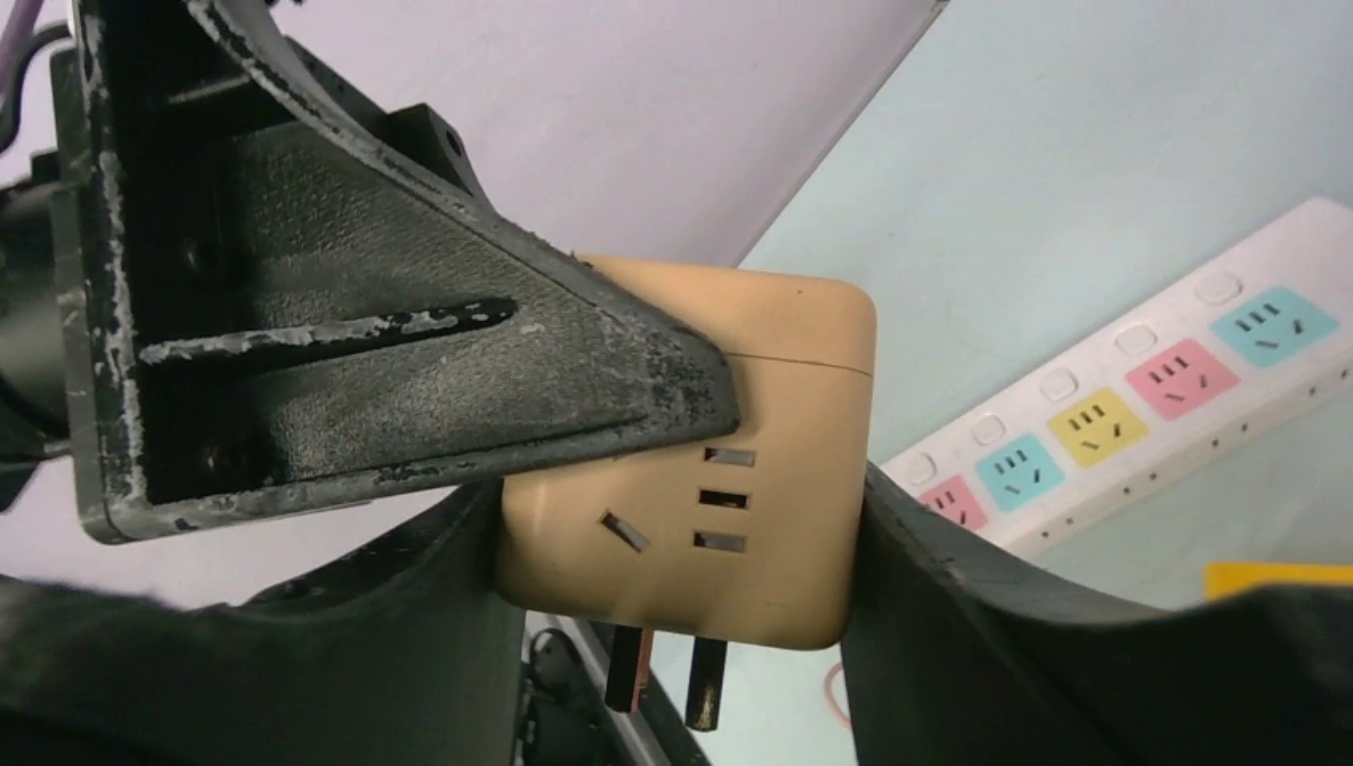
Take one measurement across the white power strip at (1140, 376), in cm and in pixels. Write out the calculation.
True span ≈ 8.0 cm
Edge pixels: (1109, 325), (1196, 466)
Apparent span = √((1196 - 1109)² + (466 - 325)²) = 166 px
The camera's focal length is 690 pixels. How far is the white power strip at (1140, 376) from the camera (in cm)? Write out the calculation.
Depth = focal length × true span / apparent span = 690 × 8.0 / 166 = 33.3 cm
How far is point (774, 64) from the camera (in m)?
0.688
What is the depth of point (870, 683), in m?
0.077
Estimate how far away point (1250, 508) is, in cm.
30.1
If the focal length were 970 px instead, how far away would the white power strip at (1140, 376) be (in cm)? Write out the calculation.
Depth = focal length × true span / apparent span = 970 × 8.0 / 166 = 46.7 cm
